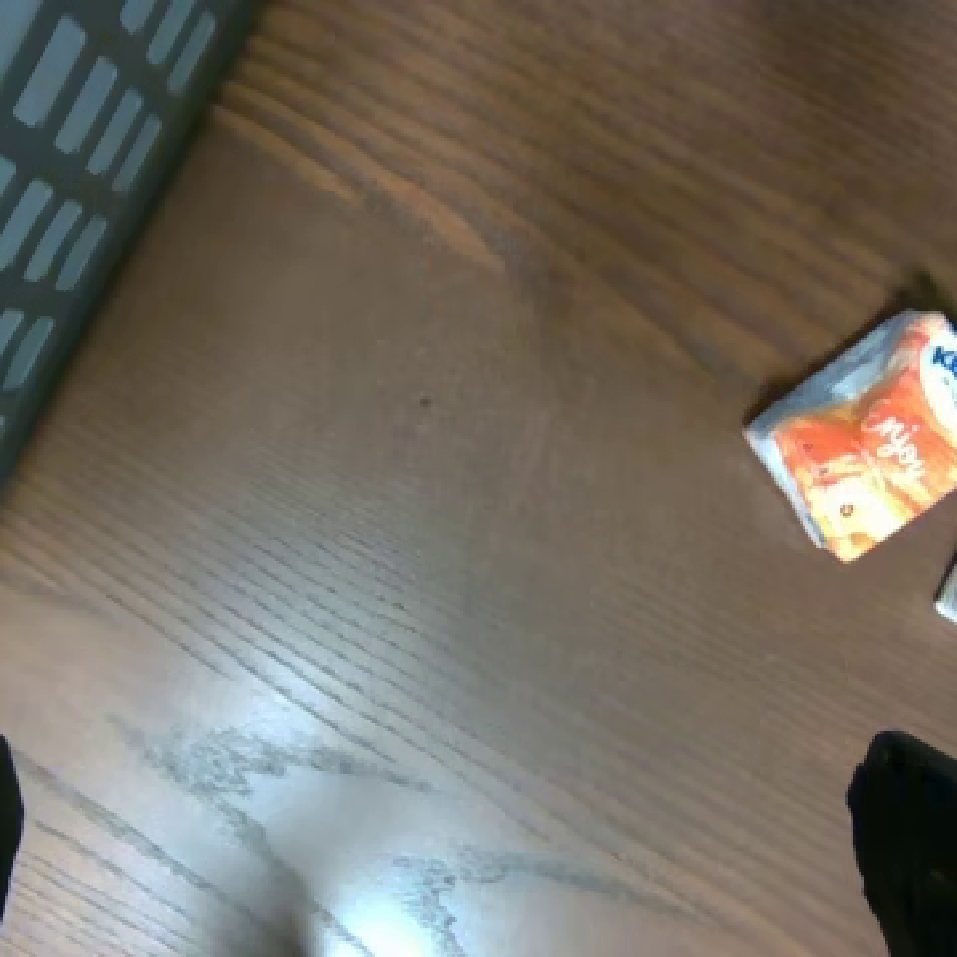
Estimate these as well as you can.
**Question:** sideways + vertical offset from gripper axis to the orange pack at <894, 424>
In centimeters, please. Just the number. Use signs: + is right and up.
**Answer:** 15.0, -3.2

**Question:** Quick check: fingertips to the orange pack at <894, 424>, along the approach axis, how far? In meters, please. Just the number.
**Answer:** 0.184

